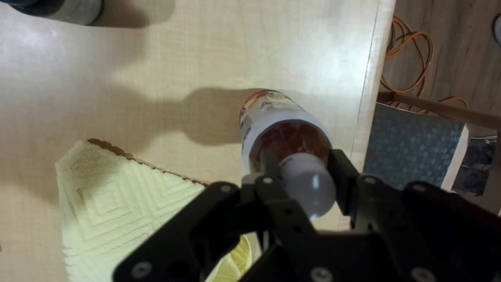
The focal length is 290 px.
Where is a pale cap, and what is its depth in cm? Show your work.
Pixel: (309, 184)
Edge pixels: (289, 155), (327, 212)
Apparent span = sqrt((327 - 289)^2 + (212 - 155)^2) = 69 px
Actual span ≈ 3.7 cm
Distance = focal length * actual span / apparent span = 290 * 3.7 / 69 = 15.6 cm
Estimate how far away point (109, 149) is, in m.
0.349
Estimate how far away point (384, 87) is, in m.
1.168
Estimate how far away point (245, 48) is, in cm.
32.6
